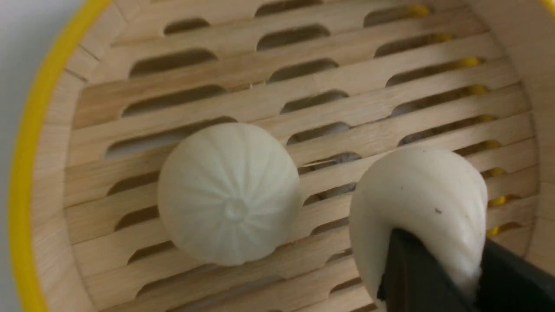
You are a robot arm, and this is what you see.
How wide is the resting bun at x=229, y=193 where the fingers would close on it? around 5.0 cm
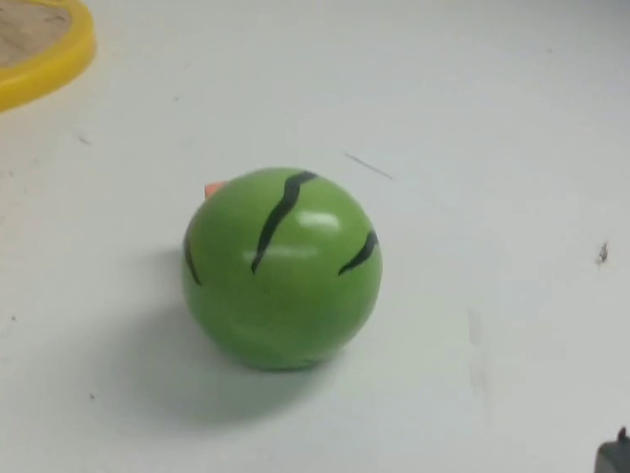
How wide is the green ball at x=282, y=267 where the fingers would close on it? around 7.2 cm
